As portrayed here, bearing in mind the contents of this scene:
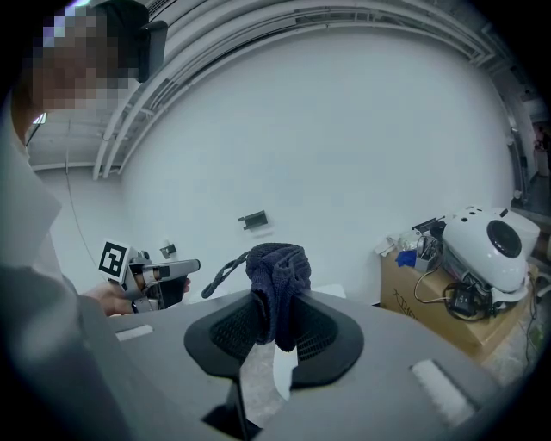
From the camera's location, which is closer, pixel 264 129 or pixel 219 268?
pixel 264 129

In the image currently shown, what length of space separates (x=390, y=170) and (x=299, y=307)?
1.013 m

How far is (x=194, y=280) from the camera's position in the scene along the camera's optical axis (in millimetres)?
1250

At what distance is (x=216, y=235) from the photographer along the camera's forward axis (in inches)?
41.48

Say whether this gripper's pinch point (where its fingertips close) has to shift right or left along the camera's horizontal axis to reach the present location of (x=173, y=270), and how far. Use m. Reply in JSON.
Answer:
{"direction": "left", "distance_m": 0.173}

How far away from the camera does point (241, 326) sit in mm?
70

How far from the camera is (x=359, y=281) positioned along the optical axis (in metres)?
0.846

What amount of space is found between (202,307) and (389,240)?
3.341ft

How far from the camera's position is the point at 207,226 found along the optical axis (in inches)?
41.68

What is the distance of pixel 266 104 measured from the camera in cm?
74.5

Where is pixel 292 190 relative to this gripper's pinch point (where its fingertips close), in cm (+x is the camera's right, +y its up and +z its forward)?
(11.7, 26.9, 73.4)

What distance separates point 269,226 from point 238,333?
0.863m

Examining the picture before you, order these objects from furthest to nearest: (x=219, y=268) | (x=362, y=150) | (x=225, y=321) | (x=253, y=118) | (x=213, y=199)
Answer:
(x=219, y=268), (x=213, y=199), (x=253, y=118), (x=362, y=150), (x=225, y=321)

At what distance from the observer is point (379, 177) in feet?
2.241

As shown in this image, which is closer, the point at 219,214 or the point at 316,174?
the point at 316,174

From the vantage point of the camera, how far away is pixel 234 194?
3.089ft

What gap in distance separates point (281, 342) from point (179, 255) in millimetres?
1585

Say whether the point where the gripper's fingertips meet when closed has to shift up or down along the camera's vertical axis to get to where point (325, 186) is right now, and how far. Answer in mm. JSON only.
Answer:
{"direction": "up", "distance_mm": 289}

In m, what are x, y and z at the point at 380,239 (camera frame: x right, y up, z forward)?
(0.729, -0.108, 0.755)

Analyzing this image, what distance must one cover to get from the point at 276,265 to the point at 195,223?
123.1 cm

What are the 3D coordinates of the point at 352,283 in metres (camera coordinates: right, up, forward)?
(0.590, -0.464, 0.862)

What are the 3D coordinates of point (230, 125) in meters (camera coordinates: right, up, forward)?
(-0.351, 0.759, 0.836)

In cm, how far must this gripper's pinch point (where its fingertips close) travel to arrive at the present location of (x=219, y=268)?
119.0

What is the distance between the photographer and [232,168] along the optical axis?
35.56 inches

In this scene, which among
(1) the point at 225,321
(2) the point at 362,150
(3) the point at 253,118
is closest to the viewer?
(1) the point at 225,321

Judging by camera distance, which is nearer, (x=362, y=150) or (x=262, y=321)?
(x=262, y=321)

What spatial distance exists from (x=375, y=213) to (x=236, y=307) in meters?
0.961
